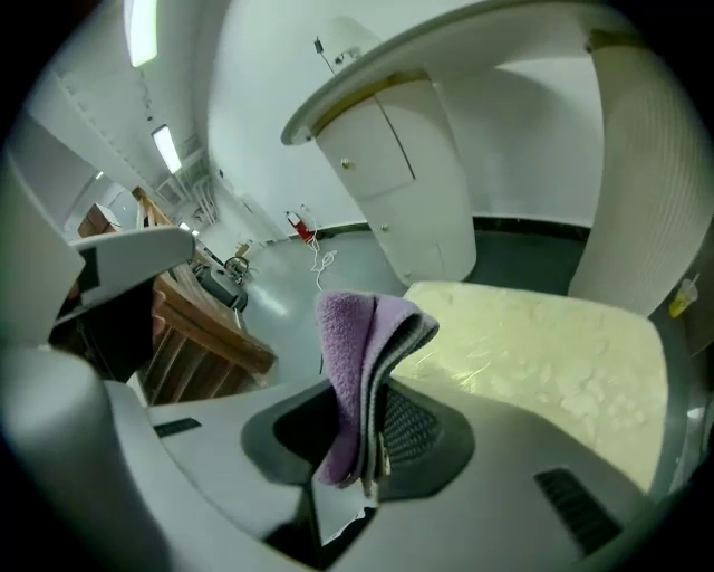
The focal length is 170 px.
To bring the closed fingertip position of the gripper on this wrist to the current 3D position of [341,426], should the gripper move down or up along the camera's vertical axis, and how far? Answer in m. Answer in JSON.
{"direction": "down", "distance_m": 0.028}

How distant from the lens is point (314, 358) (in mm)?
831

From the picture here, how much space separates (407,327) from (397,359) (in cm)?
1.9

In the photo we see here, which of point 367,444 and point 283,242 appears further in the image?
point 283,242

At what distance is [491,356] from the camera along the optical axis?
12.1 cm

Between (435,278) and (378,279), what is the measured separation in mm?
398

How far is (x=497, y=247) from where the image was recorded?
66.2 centimetres

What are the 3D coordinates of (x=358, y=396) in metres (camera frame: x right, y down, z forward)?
(0.000, 0.060, 0.086)

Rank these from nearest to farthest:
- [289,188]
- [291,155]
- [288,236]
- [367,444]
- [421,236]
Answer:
1. [367,444]
2. [421,236]
3. [291,155]
4. [289,188]
5. [288,236]

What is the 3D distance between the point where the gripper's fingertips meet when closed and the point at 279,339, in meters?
1.156

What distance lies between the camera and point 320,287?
4.031ft

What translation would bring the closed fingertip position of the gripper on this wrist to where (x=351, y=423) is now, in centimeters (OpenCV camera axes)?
(0.3, 2.4, -2.4)

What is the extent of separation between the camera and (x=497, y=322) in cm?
13.7

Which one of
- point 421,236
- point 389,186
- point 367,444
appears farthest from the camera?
point 421,236

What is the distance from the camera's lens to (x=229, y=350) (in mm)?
751

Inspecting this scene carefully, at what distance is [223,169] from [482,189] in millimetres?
3656

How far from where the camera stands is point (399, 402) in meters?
0.075

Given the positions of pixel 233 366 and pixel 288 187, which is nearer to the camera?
pixel 233 366

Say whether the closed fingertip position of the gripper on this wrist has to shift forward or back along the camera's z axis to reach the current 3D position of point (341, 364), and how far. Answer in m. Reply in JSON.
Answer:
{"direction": "back", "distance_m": 0.018}

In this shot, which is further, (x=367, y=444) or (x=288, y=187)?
(x=288, y=187)

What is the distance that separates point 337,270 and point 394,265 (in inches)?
25.96

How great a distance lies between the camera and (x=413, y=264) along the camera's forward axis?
593 millimetres

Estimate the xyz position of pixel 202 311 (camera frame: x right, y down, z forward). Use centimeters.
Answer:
(-76.5, 10.4, 64.4)

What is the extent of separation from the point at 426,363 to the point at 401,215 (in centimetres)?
41.8

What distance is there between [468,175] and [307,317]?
119.1 centimetres

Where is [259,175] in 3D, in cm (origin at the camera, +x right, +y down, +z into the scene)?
(-122.8, -139.5, 166.3)

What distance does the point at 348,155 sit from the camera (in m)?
0.359
